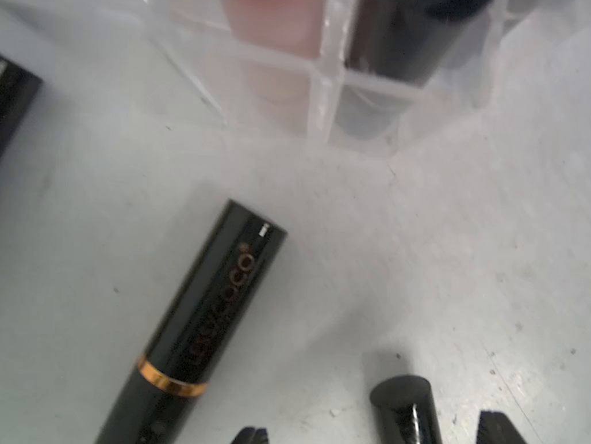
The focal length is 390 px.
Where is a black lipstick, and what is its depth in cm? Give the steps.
Location: (168, 380)
Edges: (154, 336), (211, 369)
Size in pixels = √((211 - 154)² + (369 - 336)²) = 66 px
Physical size ≈ 1.8 cm
Depth = focal length · physical size / size in pixels = 390 · 1.8 / 66 = 10.6 cm
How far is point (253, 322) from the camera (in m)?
0.12
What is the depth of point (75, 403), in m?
0.12
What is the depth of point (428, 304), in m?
0.13
